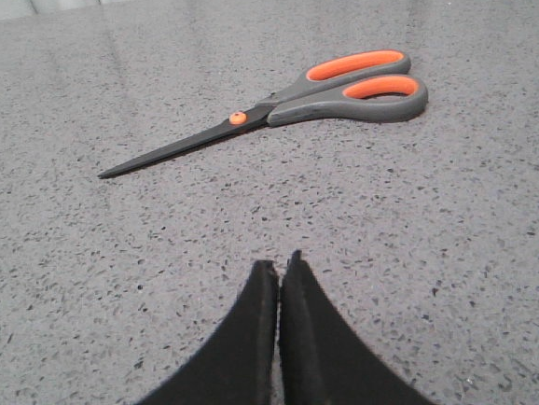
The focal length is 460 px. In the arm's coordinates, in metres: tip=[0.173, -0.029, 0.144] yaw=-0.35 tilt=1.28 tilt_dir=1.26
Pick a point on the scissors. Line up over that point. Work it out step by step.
Scissors: at (349, 87)
Going straight down, the gripper lands at: (293, 383)
Offset right in the picture ≈ 0.040 m
Offset up in the picture ≈ 0.177 m
Picture right, in the arm's axes = (cos(yaw), sin(yaw)) = (cos(-0.35), sin(-0.35)) = (0.939, -0.343)
Picture up, in the arm's axes = (-sin(yaw), cos(yaw)) = (0.343, 0.939)
Move = offset right * picture right + offset up * picture up = 0.040 * (0.939, -0.343) + 0.177 * (0.343, 0.939) = (0.098, 0.152) m
Target = tip + move = (0.173, -0.029) + (0.098, 0.152) = (0.271, 0.123) m
Distance to move = sqrt(0.098^2 + 0.152^2) = 0.181 m
Lined up to begin with (within 0.02 m)? 0.181 >= 0.02, so no
